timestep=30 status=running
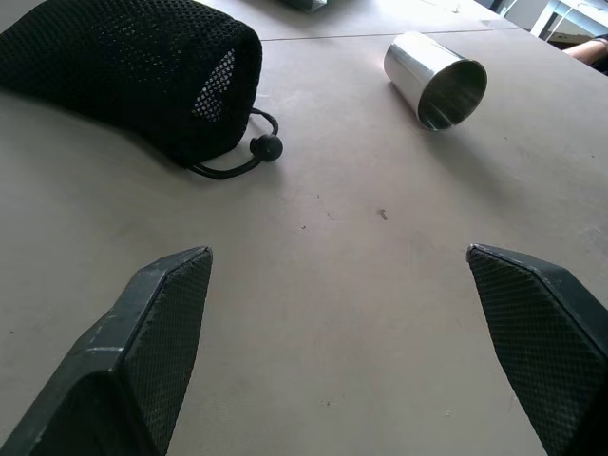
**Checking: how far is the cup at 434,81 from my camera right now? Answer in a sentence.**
Along the camera's viewing axis, the cup at 434,81 is 27.2 centimetres out.

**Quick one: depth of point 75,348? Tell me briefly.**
The camera is separated from point 75,348 by 5.9 centimetres.

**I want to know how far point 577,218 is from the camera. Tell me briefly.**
The range from the camera to point 577,218 is 26.1 centimetres.

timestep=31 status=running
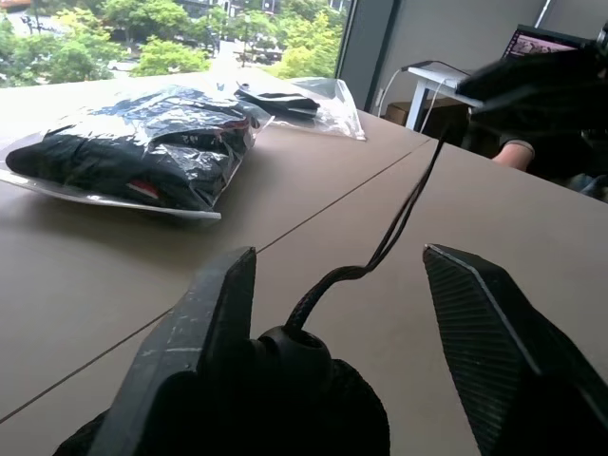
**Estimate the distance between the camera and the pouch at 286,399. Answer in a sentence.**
The pouch at 286,399 appears at a camera distance of 7.5 centimetres.

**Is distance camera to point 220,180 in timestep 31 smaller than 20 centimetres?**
No

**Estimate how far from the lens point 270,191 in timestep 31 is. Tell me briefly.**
Point 270,191 in timestep 31 sits 33.8 centimetres from the camera.

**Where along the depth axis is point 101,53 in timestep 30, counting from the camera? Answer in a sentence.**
From where the picture was taken, point 101,53 in timestep 30 is about 18.4 centimetres away.

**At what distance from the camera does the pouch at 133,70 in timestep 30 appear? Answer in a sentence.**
From the lens, the pouch at 133,70 in timestep 30 is about 18.2 centimetres away.

